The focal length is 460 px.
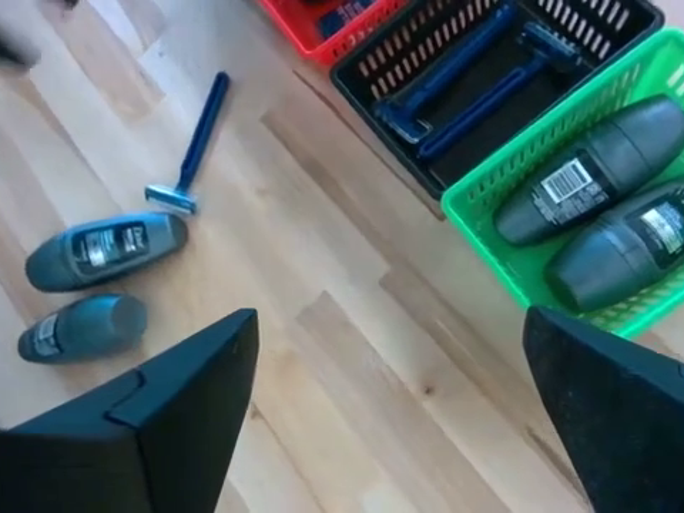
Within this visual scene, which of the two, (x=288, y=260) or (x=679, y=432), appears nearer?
(x=679, y=432)

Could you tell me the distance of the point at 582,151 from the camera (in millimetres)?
249

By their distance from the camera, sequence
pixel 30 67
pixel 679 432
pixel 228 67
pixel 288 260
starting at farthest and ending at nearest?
1. pixel 30 67
2. pixel 228 67
3. pixel 288 260
4. pixel 679 432

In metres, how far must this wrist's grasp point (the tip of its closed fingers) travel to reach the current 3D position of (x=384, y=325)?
0.198

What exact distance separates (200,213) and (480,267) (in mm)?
210

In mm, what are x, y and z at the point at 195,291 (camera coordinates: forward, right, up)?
(347, -108, -26)

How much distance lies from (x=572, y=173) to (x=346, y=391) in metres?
0.190

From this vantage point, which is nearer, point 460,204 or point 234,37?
point 460,204

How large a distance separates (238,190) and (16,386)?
241mm

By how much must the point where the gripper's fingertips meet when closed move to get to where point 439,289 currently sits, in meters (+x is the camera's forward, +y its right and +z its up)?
(0.190, 0.049, -0.003)

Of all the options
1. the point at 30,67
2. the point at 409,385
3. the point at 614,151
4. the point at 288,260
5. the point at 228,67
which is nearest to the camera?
the point at 614,151

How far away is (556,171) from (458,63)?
10.3 cm

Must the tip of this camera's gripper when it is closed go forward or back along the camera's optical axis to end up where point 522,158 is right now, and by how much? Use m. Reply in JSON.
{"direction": "forward", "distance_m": 0.151}

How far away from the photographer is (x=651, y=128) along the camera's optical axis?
235 mm

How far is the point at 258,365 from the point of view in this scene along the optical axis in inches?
12.74

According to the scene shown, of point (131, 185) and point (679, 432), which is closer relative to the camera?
point (679, 432)

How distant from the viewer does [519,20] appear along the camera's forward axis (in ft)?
1.009

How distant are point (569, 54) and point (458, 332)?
185 mm

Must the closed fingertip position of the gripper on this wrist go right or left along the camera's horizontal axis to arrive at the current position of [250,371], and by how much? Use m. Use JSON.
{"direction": "left", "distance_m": 0.034}

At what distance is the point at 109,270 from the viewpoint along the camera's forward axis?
1.098 feet

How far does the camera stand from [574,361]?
0.280 ft

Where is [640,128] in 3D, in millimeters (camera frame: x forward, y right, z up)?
(236, 157, 67)

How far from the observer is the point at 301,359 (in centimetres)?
31.6

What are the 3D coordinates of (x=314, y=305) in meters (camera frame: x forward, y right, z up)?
(0.320, -0.019, -0.034)

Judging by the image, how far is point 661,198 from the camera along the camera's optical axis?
0.240m

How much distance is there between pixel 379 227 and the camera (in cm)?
31.6

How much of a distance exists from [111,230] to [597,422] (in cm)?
33.5
